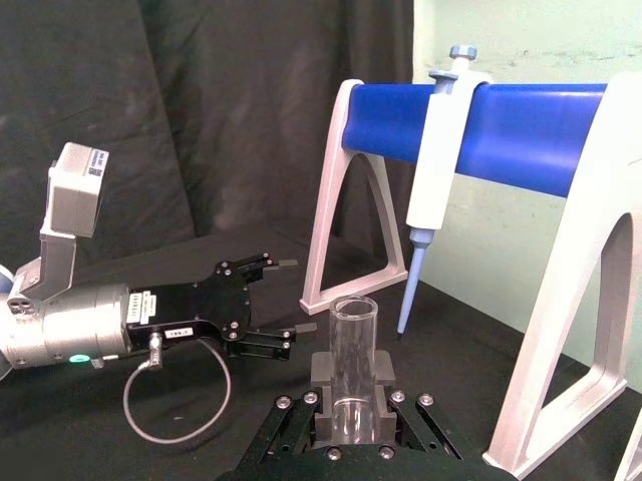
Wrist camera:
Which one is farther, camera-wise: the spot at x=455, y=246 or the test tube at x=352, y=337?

The spot at x=455, y=246

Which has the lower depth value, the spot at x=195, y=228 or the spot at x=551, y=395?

The spot at x=551, y=395

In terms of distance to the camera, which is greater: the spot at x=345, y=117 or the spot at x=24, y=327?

The spot at x=345, y=117

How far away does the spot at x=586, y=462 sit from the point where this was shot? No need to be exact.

Approximately 31 cm

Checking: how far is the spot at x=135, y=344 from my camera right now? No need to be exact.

Approximately 31 cm

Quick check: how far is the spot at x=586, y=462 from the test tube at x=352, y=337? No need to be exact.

Approximately 30 cm

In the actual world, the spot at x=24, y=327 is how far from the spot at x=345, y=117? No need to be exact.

Approximately 35 cm

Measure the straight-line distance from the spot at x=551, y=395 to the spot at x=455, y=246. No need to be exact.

Approximately 54 cm

